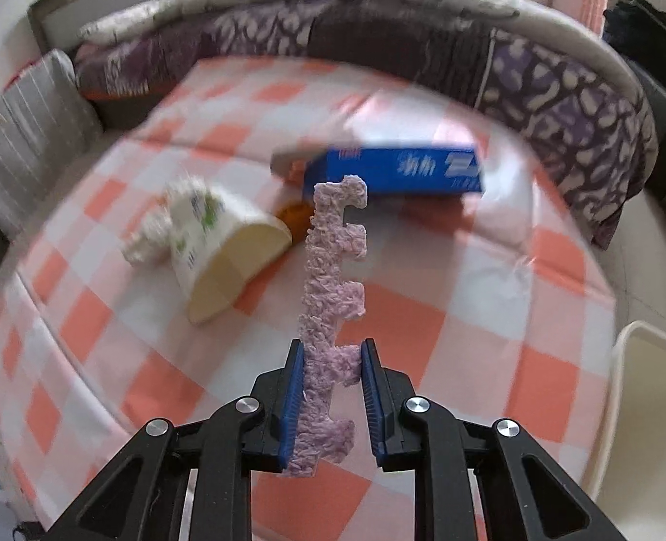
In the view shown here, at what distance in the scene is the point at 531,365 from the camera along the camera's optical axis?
0.155m

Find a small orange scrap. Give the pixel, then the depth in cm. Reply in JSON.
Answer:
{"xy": [294, 214], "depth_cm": 20.0}

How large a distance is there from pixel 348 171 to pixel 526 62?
1.098ft

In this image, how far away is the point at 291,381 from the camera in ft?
0.296

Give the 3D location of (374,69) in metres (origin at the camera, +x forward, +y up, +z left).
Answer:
(0.354, 0.288, -0.058)

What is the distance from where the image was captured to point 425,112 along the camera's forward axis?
0.293m

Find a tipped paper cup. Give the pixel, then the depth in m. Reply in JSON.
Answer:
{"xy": [224, 255], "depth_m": 0.159}

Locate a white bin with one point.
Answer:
(654, 434)

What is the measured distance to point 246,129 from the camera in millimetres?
282

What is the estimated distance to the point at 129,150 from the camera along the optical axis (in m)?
0.309

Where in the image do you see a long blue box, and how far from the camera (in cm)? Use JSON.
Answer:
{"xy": [398, 173], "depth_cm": 17.8}

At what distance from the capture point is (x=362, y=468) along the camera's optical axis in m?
0.137

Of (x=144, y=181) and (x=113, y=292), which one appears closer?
(x=113, y=292)

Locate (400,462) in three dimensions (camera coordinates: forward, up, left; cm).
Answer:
(6.4, -5.0, -1.7)

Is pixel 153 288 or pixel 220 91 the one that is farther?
pixel 220 91

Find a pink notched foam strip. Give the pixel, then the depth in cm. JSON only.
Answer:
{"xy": [332, 270], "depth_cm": 13.4}

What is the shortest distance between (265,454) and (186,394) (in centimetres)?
12.9

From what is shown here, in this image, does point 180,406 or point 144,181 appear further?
point 144,181

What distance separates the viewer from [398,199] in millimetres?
227

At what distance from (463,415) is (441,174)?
0.148 meters

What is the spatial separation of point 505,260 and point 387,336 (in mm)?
107
